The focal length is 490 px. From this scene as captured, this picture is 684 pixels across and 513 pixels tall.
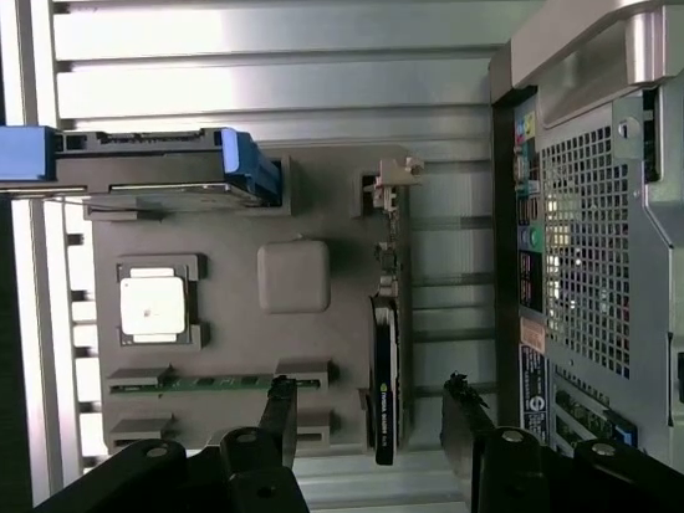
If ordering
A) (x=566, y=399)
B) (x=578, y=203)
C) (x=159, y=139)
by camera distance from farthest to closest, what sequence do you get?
(x=566, y=399)
(x=578, y=203)
(x=159, y=139)

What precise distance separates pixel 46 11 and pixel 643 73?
36.6 centimetres

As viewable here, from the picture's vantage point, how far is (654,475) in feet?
0.290

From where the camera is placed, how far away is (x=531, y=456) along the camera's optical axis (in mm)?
93

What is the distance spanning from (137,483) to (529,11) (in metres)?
0.362

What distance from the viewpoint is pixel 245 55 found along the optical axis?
0.335 meters

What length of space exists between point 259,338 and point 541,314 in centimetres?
18.5

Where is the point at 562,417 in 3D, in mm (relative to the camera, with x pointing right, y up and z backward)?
(143, -105, -315)

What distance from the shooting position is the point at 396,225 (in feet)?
0.869

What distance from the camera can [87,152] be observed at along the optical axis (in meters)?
0.186

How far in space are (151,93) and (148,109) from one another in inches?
0.44

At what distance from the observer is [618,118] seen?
0.616 feet

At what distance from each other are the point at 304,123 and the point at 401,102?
0.226 feet

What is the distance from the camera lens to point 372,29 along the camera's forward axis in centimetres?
33.3

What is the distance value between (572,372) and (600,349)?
0.035 m

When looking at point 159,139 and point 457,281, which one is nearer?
point 159,139

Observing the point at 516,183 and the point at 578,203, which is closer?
the point at 578,203

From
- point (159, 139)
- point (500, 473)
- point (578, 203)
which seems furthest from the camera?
point (578, 203)

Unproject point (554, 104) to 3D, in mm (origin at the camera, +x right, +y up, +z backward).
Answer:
(121, 86, -274)

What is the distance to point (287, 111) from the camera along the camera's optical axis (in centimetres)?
33.8

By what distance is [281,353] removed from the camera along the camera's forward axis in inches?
13.46

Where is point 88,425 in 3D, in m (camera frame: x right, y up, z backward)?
(-0.180, -0.120, -0.351)
